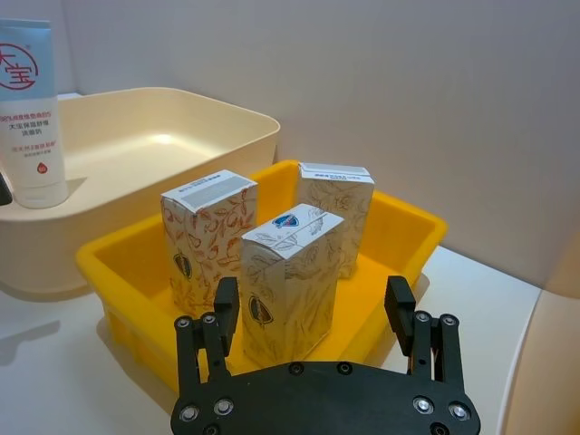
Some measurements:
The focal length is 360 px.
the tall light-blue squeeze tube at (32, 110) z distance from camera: 33.1 cm
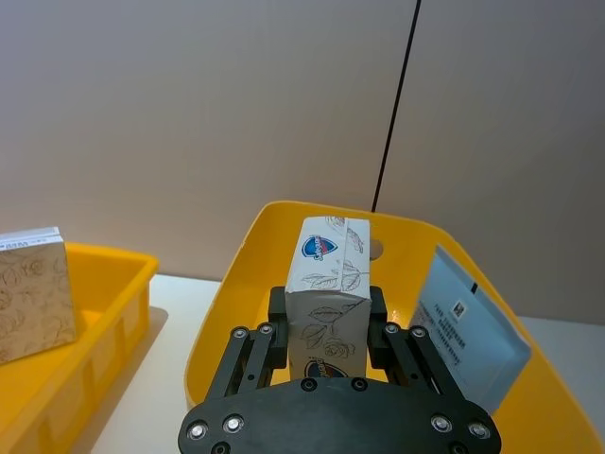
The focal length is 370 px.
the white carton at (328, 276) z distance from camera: 15.6 cm
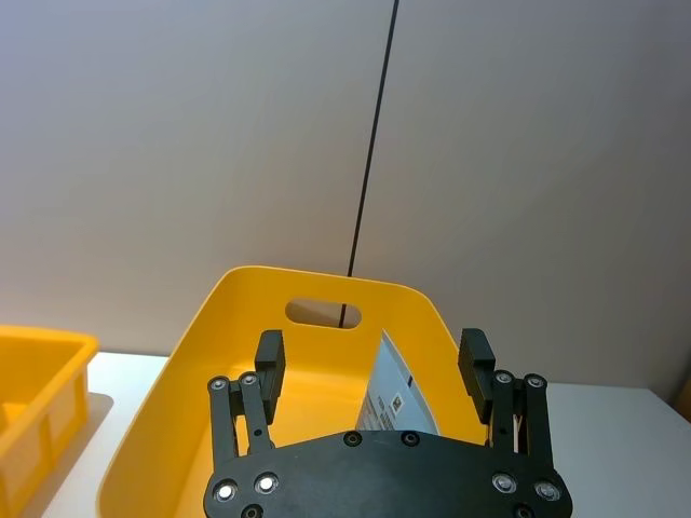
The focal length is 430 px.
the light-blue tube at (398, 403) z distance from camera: 18.1 cm
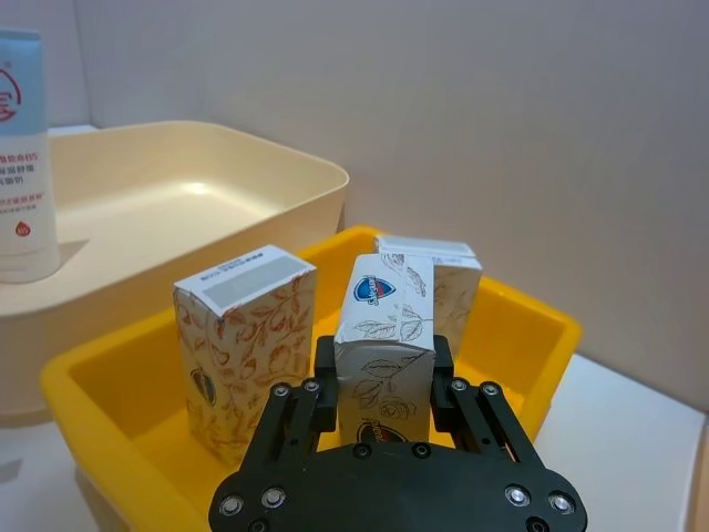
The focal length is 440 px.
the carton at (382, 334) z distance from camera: 15.1 cm
